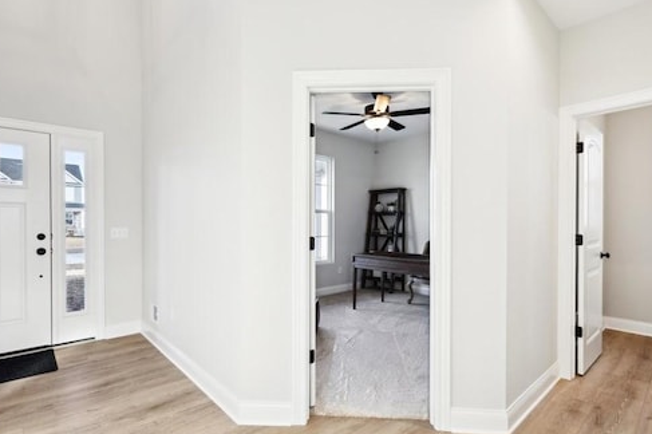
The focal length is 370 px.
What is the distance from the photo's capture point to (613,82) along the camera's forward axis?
101 inches

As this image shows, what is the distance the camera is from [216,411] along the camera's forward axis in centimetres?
228

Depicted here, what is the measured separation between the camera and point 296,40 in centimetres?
215

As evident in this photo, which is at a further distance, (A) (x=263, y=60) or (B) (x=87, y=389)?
(B) (x=87, y=389)

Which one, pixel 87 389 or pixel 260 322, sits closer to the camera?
pixel 260 322

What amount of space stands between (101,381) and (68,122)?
7.80 ft

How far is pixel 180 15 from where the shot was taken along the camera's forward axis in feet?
9.88

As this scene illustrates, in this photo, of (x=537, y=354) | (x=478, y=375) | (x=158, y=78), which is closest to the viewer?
(x=478, y=375)

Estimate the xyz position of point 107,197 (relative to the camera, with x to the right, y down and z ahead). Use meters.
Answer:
(-2.18, -0.19, 3.65)

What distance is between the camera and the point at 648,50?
245 cm

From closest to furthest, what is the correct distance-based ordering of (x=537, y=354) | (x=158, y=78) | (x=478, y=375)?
(x=478, y=375) < (x=537, y=354) < (x=158, y=78)

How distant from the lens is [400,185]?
6.44 meters

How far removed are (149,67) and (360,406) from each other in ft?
11.9

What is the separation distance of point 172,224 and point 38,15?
89.4 inches

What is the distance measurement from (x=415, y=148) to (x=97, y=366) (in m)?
5.28

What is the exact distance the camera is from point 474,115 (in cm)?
209

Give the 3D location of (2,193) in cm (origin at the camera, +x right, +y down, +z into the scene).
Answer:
(-280, -20, 316)

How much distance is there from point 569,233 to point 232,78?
2.59m

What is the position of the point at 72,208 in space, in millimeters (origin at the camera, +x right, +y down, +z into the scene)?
(-2438, -79, 3527)

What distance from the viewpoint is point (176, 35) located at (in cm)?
309

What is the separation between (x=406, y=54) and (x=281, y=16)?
2.45 ft

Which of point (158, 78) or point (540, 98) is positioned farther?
point (158, 78)

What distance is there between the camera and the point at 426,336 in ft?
12.2
